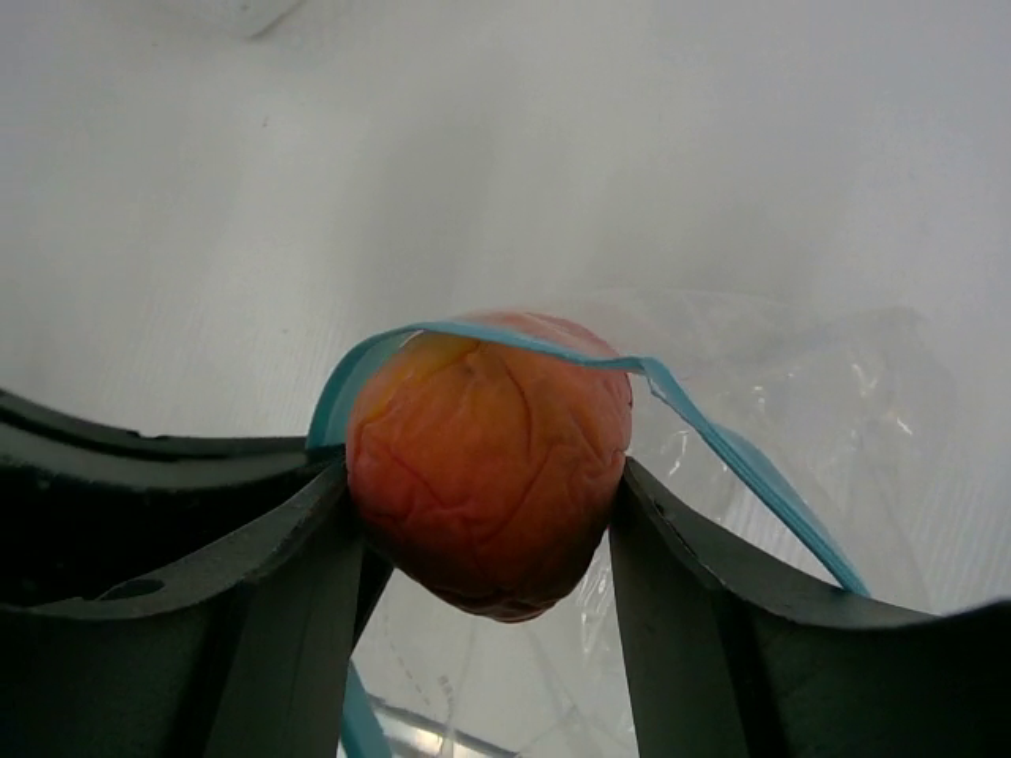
left or right: which way does the light blue zip strip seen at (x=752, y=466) go to reach the wrinkled orange-peach fruit seen at (x=485, y=449)? left
Quick one: is the light blue zip strip farther from the lens than the wrinkled orange-peach fruit seen at (x=485, y=449), or closer? farther
Does the width of the wrinkled orange-peach fruit seen at (x=485, y=449) fall short of 2 centimetres? no
